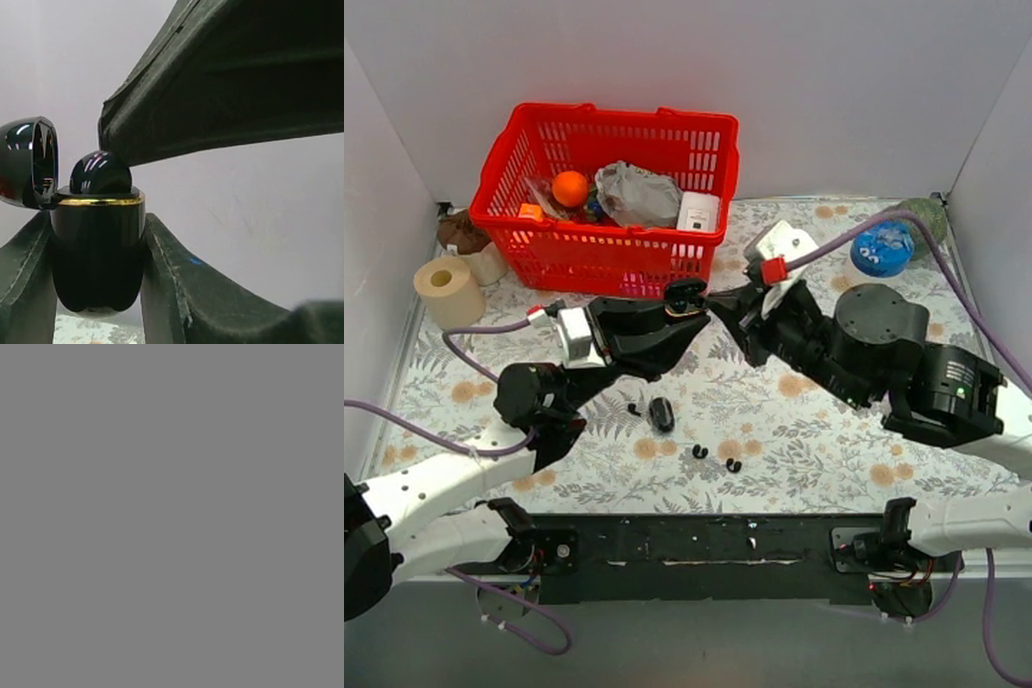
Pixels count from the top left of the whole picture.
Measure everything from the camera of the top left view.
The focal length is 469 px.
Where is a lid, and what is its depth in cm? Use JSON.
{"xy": [21, 162], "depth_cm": 10.1}
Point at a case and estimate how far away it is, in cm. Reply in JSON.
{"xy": [95, 273], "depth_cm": 10.7}
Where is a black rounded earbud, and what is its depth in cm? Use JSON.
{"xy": [99, 172], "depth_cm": 11.2}
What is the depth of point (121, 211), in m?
0.105
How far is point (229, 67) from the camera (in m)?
0.132
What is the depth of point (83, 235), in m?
0.105
